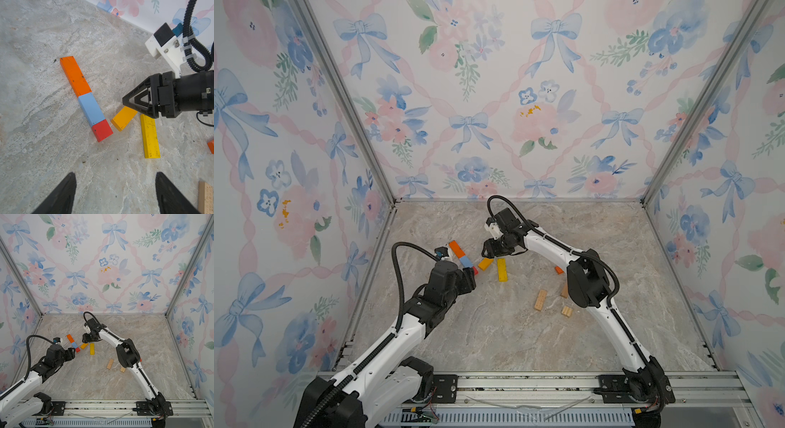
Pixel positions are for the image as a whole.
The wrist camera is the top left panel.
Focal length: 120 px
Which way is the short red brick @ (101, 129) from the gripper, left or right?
Left.
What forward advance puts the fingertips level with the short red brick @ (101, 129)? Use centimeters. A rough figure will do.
Approx. 12 cm.
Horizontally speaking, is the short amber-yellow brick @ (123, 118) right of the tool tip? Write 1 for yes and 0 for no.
1
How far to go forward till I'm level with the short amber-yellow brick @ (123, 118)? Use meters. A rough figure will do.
Approx. 0.15 m.
